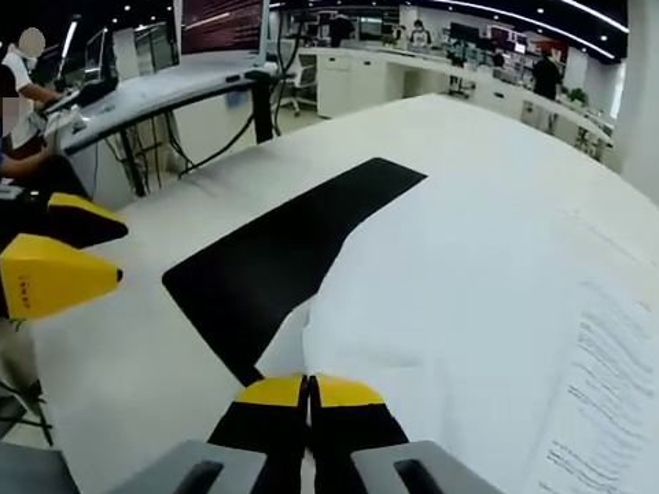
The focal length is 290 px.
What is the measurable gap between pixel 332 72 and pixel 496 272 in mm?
2644

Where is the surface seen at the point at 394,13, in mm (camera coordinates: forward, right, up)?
(4117, 1378, 4468)

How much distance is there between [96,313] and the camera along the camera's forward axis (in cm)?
17.7

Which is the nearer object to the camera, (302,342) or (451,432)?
(451,432)

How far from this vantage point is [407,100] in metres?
0.728

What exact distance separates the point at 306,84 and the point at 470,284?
9.981 feet

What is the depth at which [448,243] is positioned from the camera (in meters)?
0.251

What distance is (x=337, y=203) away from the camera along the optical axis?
29.9 cm

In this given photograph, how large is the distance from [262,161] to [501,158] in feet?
1.356

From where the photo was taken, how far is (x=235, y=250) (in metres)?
0.241

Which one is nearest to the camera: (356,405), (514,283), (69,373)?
(356,405)

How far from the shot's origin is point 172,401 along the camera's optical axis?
13.7 cm

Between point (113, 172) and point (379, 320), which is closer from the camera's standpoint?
point (379, 320)

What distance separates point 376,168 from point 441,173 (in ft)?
0.298

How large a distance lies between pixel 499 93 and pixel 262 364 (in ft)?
7.631

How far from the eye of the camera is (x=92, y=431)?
0.351 feet

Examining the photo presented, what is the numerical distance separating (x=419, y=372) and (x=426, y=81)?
3.444m

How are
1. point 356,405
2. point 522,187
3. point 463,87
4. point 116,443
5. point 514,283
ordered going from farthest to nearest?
point 463,87
point 522,187
point 514,283
point 116,443
point 356,405

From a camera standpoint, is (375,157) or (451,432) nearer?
(451,432)

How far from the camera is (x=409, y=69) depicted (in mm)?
2411

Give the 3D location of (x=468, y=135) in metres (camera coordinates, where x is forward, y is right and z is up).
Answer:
(0.525, 0.295, 0.232)

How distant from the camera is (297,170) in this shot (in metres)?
0.357

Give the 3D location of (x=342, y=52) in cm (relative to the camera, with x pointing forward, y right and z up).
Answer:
(223.9, 16.1, 178.6)
